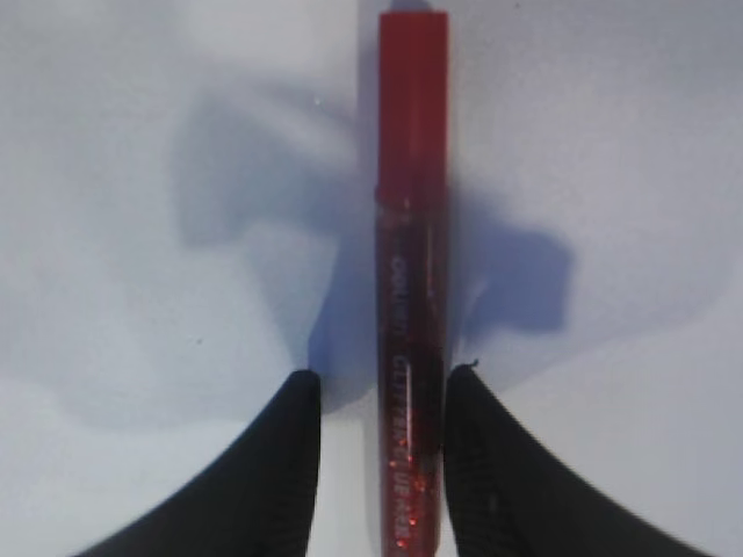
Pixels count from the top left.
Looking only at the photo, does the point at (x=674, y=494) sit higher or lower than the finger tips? Lower
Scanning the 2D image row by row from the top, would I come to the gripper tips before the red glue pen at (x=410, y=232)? No
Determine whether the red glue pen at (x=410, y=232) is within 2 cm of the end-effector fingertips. No
